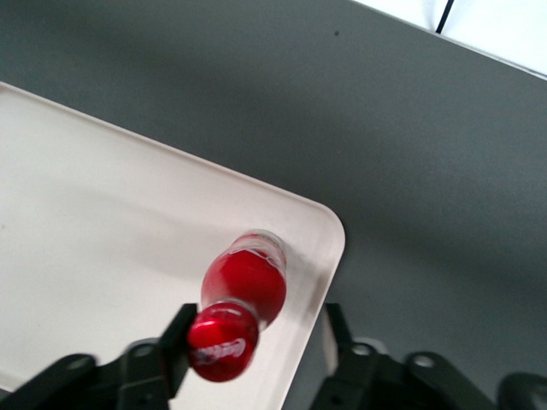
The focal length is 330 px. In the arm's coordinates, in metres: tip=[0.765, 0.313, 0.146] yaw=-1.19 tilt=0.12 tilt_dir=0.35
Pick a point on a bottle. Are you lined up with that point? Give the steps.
Bottle: at (245, 284)
Where the gripper would land: (256, 318)
Gap right in the image ≈ -0.006 m
Gap up in the image ≈ 0.012 m
Image right, in the arm's axes = (cos(yaw), sin(yaw)) = (cos(-1.19), sin(-1.19)) = (0.372, -0.928)
Image up, in the arm's axes = (-sin(yaw), cos(yaw)) = (0.928, 0.372)
Move = gap right × image right + gap up × image up = -0.006 × (0.372, -0.928) + 0.012 × (0.928, 0.372) = (0.009, 0.010) m
New position = tip + move = (0.765, 0.313) + (0.009, 0.010) = (0.774, 0.323) m
Length of the move = √(0.009² + 0.010²) = 0.013 m
Lined up (within 0.02 m)? 0.013 < 0.02, so yes
